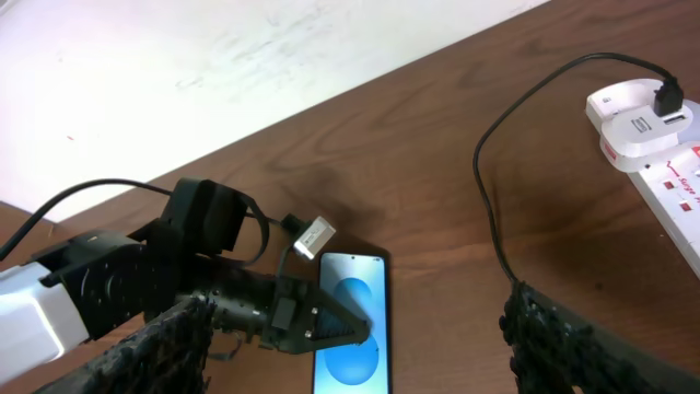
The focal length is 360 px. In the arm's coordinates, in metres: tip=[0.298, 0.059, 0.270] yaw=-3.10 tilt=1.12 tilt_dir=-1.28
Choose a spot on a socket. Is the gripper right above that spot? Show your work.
Socket: at (674, 174)
Going straight down, the gripper lands: below the picture
Gap right in the picture ≈ 0.186 m
Gap up in the picture ≈ 0.166 m
Picture right, in the arm's axes = (cos(yaw), sin(yaw)) = (cos(-3.10), sin(-3.10)) = (-0.999, -0.042)
Picture up, in the arm's axes = (-sin(yaw), cos(yaw)) = (0.042, -0.999)
Move = gap right · picture right + gap up · picture up = 0.186 · (-0.999, -0.042) + 0.166 · (0.042, -0.999) = (-0.179, -0.174) m
New position = tip + move = (0.298, 0.059) + (-0.179, -0.174) = (0.119, -0.115) m
Length of the move = √((-0.179)² + (-0.174)²) = 0.250 m
Lined up (within 0.02 m)? 0.250 ≥ 0.02, so no
